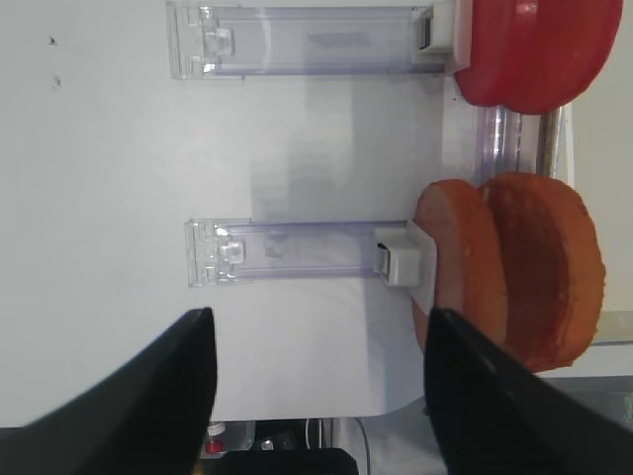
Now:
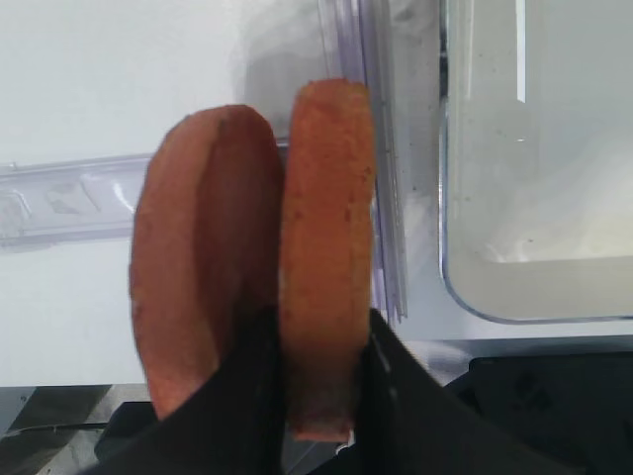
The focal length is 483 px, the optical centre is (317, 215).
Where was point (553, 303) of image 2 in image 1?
[598, 334]
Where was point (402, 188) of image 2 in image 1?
hidden
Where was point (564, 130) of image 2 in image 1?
[596, 225]
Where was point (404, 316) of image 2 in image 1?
hidden
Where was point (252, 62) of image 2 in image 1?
[430, 169]
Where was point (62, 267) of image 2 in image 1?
[251, 301]
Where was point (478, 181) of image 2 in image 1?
hidden
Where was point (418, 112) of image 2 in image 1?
hidden
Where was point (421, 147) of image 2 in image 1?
hidden
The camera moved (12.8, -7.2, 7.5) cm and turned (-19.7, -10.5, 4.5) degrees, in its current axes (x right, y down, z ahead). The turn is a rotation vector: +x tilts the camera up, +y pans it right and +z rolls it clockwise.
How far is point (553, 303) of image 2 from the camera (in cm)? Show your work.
Match in image 1: (598, 334)
Lens distortion: small
Corrected for the turn = (598, 334) rotated by (19.7, 10.5, -4.5) degrees = (729, 141)
Disparity in x = 729 − 553 = 176 px
Pixels from centre = 729 − 317 = 412 px
Depth = (focal length × move right − pixels from centre × move ahead) ÷ disparity = (483 × 12.8 − 412 × 7.5) ÷ 176 = (6182.4 − 3090) ÷ 176 = 3092.4 ÷ 176 = 17.6 cm
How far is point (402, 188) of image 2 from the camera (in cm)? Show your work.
Match in image 1: hidden, so can't triangulate
Depth by eye ≈ 18.0 cm
